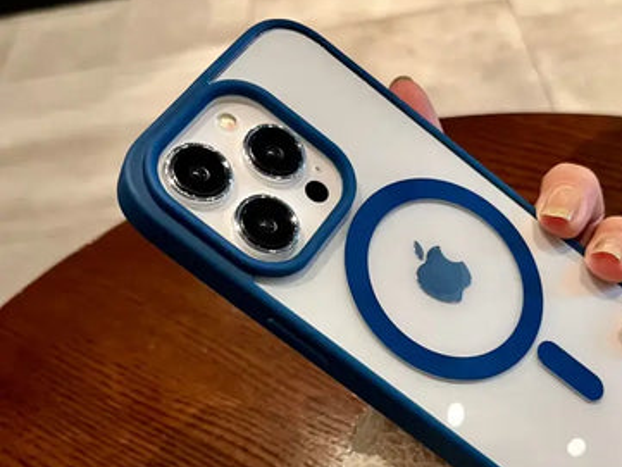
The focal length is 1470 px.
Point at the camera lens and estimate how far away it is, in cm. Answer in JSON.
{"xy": [267, 223], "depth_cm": 33.8}
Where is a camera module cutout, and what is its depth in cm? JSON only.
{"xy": [250, 180], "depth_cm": 34.6}
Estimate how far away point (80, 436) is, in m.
0.432
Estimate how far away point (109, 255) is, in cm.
47.8
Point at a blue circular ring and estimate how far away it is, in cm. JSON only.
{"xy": [390, 328], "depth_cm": 34.5}
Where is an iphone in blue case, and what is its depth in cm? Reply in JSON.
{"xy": [409, 280], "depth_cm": 35.7}
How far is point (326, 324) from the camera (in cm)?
33.7
